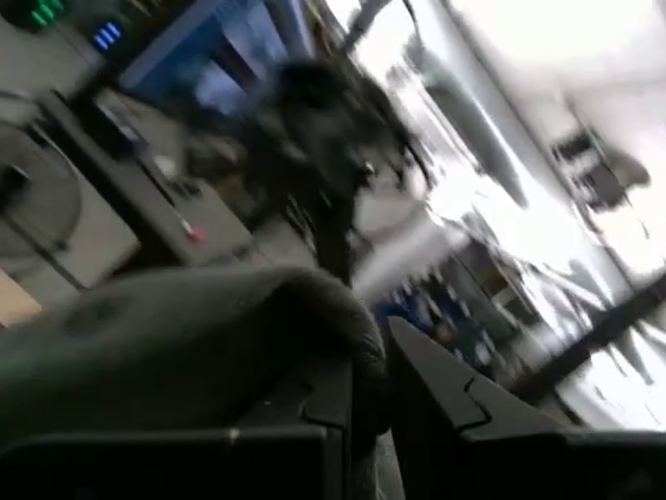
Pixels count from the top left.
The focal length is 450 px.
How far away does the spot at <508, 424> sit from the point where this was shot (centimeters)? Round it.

6 centimeters

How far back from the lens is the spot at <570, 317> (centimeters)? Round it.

469 centimeters

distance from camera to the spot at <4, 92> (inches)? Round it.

111 inches

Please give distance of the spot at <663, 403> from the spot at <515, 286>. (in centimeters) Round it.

183 centimeters

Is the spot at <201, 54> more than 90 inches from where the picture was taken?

nope

